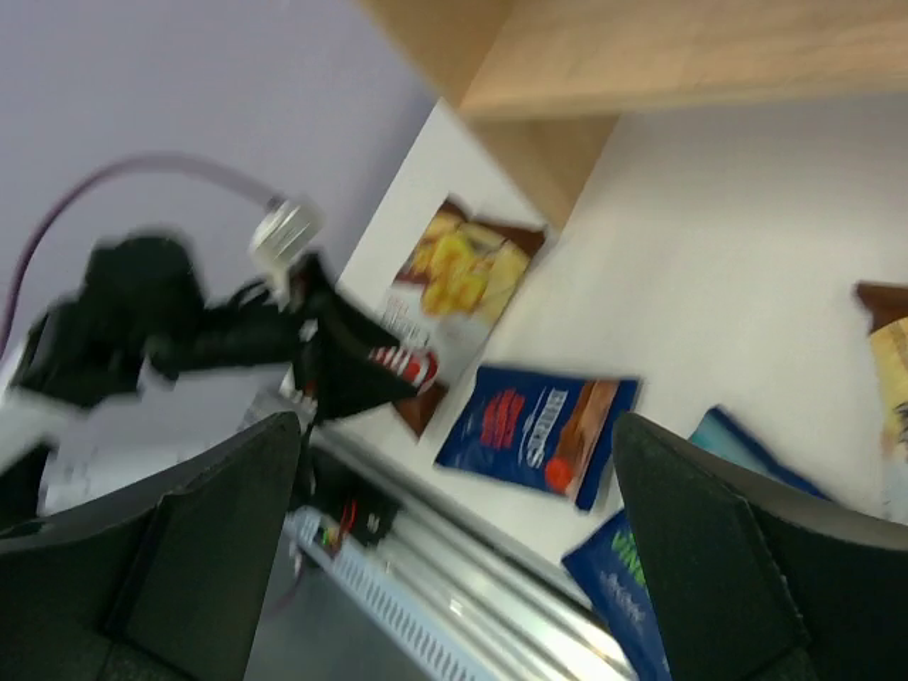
> How far does the chilli bag at 539,426 sit to either side of the jaws?
(a) left: 81 millimetres
(b) right: 81 millimetres
b
> how far till the fingertips are even with the chilli bag at 539,426
(a) 980 millimetres
(b) 452 millimetres
(c) 209 millimetres
(d) 96 millimetres
c
